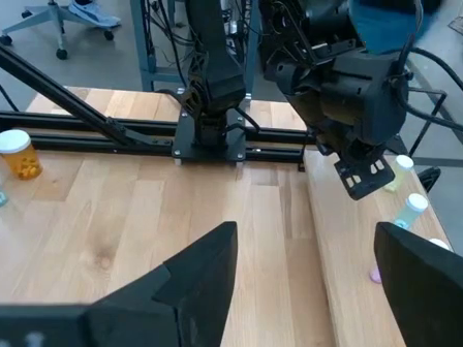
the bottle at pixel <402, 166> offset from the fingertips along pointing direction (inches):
15.2
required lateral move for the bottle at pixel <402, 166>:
right
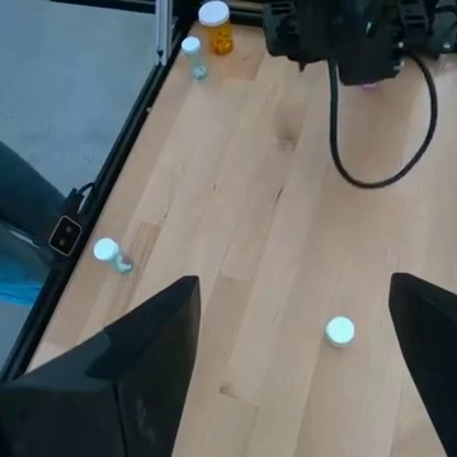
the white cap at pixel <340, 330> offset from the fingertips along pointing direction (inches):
9.7
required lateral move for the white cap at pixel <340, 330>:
right
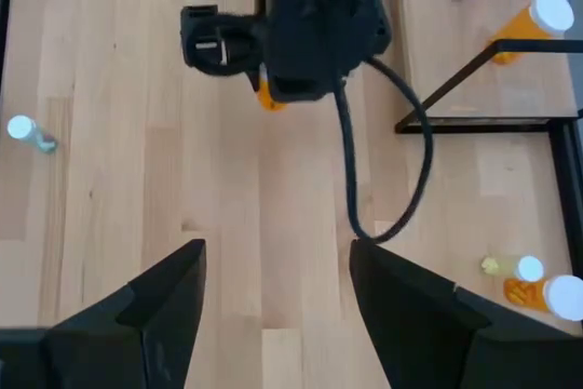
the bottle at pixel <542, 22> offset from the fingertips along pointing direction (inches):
11.6
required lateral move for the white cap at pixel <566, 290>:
right
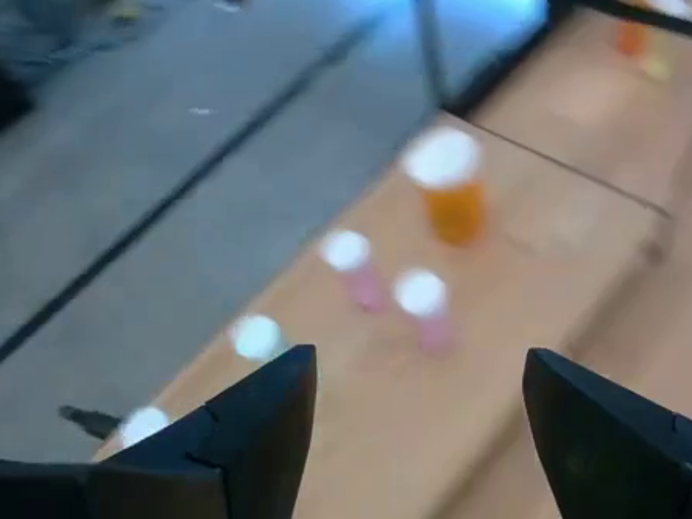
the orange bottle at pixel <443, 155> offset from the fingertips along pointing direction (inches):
9.0
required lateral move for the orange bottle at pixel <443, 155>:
right
